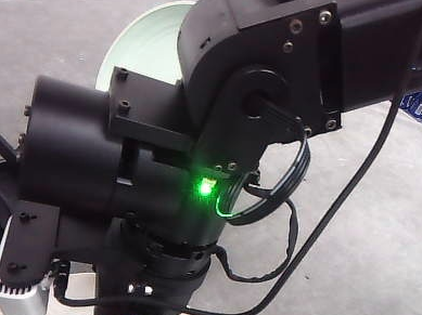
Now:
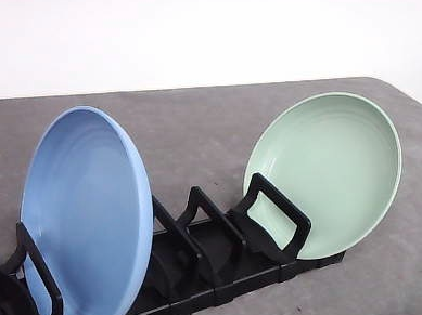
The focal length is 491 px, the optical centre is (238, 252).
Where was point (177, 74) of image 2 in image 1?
out of view
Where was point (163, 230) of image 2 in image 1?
[3, 159]
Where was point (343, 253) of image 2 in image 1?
hidden
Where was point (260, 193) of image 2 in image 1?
hidden
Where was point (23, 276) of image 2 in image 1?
out of view
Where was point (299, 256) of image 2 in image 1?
hidden
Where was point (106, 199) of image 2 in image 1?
out of view
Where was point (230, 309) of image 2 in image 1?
hidden
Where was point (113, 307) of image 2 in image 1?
out of view
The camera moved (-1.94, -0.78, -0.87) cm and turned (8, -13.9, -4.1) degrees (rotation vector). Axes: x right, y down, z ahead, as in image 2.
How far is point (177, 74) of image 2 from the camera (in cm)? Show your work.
Match in image 1: out of view, so can't triangulate
Depth ≈ 88.9 cm
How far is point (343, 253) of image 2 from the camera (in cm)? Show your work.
Match in image 1: hidden, so can't triangulate
Depth ≈ 61.8 cm
